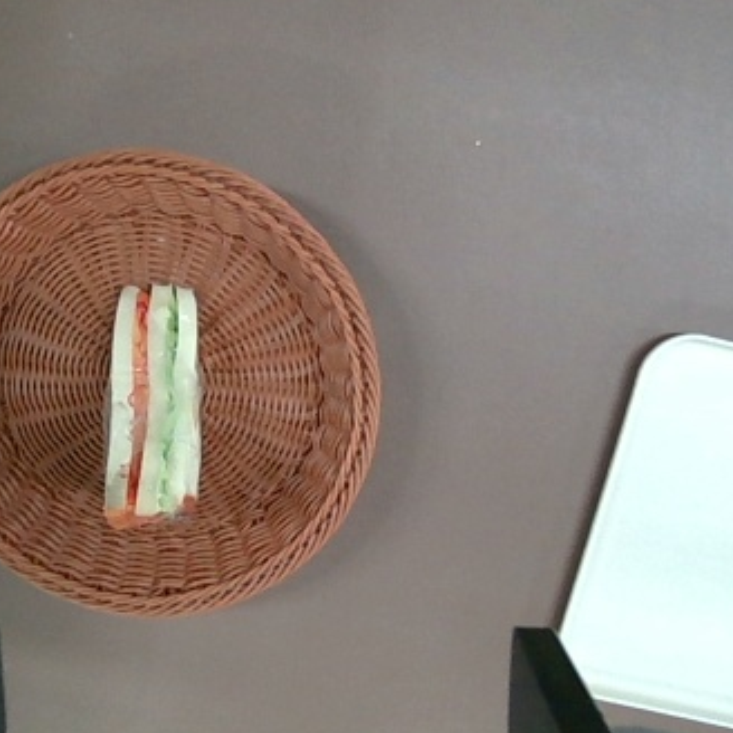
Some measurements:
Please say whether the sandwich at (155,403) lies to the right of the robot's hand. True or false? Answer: False
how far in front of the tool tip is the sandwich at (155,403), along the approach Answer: 0.341m
